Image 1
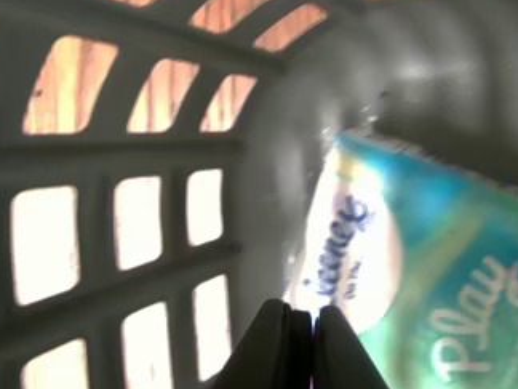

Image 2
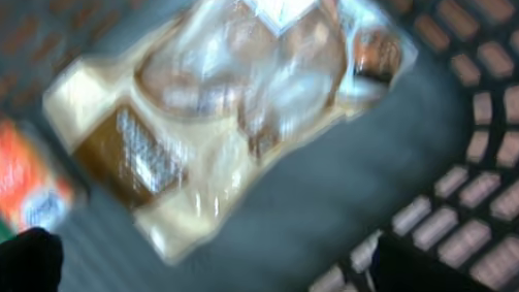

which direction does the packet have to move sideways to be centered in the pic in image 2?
right

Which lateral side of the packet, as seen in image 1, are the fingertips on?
left

